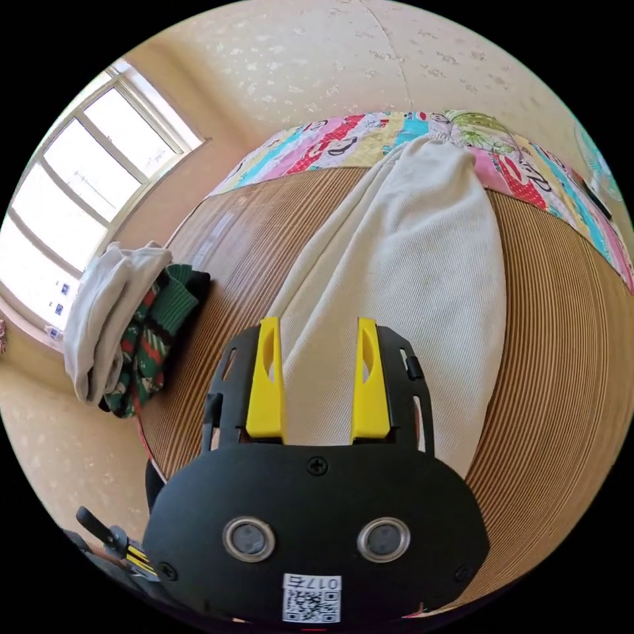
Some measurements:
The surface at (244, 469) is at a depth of 0.04 metres.
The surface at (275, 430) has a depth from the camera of 0.06 metres.
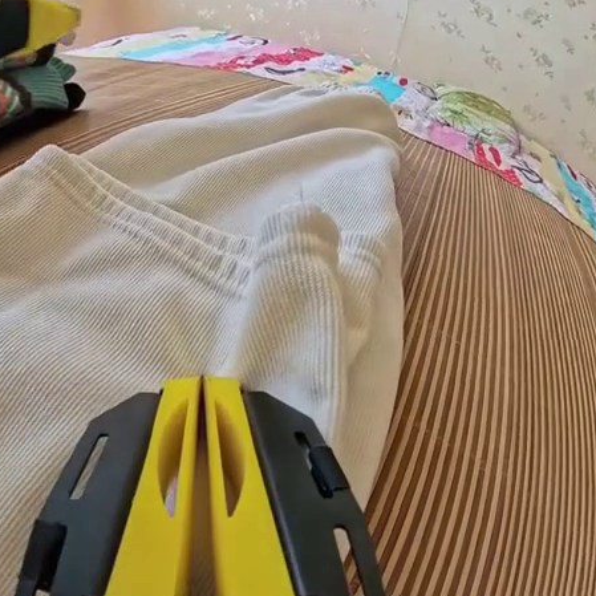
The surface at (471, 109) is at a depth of 1.13 metres.
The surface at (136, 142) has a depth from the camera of 0.29 metres.
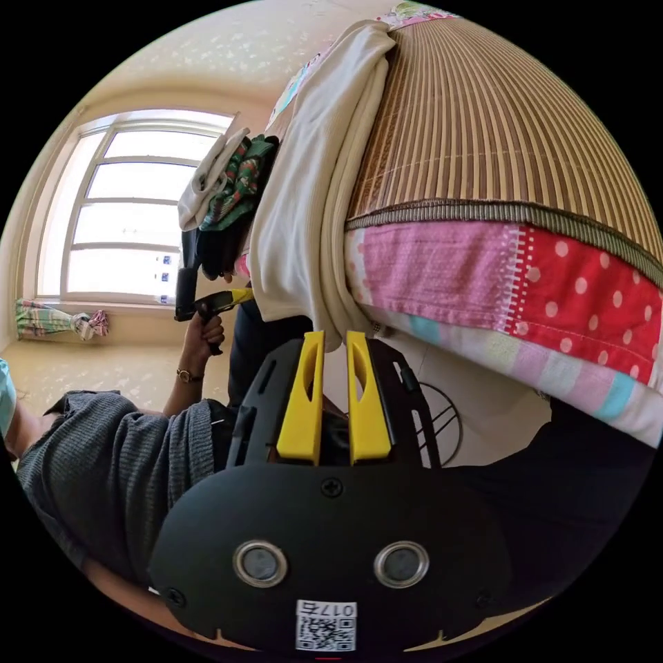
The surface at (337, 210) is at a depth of 0.17 metres.
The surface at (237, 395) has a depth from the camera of 0.41 metres.
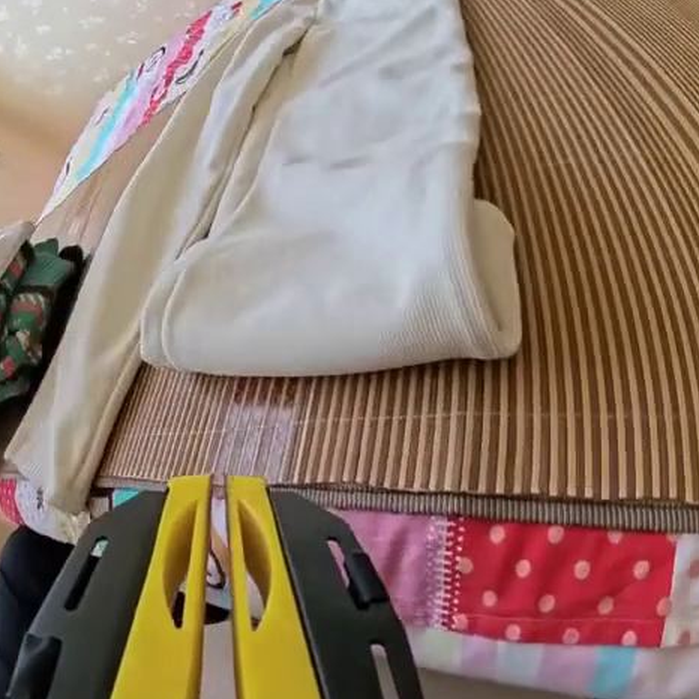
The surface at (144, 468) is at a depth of 0.32 metres.
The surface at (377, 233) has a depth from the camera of 0.27 metres.
